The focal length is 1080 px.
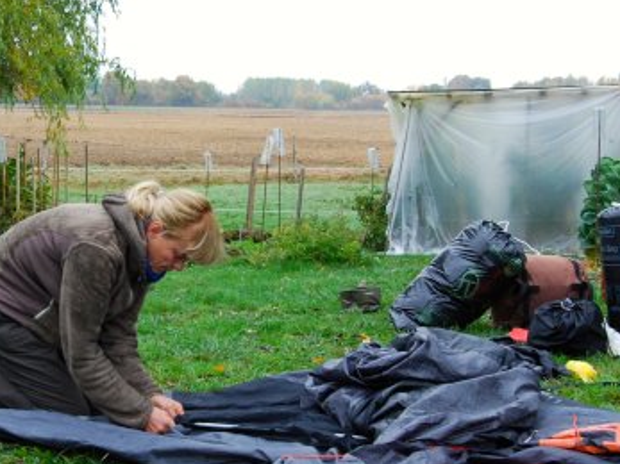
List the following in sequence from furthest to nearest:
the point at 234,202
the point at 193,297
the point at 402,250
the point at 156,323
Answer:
the point at 234,202 > the point at 402,250 > the point at 193,297 > the point at 156,323

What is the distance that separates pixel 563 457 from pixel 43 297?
2.07m

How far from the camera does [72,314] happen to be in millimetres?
4072

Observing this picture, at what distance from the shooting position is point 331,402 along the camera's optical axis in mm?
4642

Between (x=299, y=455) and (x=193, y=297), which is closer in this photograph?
(x=299, y=455)

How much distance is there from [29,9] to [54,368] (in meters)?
11.6

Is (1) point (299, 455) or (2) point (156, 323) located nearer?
(1) point (299, 455)

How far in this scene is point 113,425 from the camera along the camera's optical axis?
13.7 ft

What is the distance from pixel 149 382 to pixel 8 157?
10389mm

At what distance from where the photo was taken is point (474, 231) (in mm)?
7718

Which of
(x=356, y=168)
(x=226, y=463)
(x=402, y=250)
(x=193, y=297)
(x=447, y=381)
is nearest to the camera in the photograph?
(x=226, y=463)

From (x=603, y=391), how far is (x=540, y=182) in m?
8.59

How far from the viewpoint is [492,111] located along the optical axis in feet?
46.8

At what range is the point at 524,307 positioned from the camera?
7.52m

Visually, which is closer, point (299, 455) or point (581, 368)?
point (299, 455)

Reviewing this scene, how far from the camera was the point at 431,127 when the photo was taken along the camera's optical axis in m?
14.4

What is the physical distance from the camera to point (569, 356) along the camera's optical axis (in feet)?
22.2

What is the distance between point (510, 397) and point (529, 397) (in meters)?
0.07

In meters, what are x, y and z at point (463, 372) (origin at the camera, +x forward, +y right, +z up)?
(4.69, 0.64, -0.59)

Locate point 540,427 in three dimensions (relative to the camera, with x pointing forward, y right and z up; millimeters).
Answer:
(4342, 876, -751)

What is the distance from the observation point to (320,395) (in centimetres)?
475

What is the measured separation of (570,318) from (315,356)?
155cm

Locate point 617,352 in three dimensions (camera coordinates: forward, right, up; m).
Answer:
(6.78, 1.81, -0.72)
